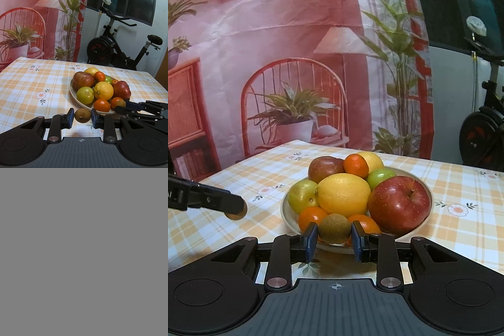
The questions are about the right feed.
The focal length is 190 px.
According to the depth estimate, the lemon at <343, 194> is 8 inches from the camera.
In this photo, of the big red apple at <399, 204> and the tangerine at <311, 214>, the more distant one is the tangerine.
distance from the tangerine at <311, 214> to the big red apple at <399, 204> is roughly 4 inches
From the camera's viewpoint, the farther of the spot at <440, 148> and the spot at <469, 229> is the spot at <440, 148>.
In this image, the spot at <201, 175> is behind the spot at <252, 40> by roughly 3 inches.
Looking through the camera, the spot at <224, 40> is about 20 inches away.
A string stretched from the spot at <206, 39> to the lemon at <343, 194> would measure 30 inches.
